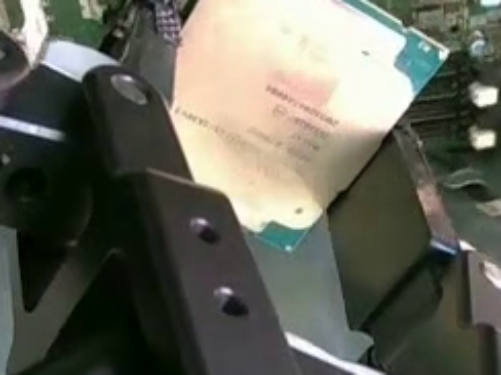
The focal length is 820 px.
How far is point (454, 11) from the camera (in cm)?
32.4
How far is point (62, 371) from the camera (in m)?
0.07
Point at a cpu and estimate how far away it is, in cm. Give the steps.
Location: (296, 107)
Endpoints: (178, 37), (372, 153)
Span in pixels = √((372 - 178)² + (153 - 37)²) = 226 px
Real span ≈ 4.4 cm
Depth = focal length · real span / span in pixels = 820 · 4.4 / 226 = 16.0 cm
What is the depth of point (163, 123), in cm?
11.2
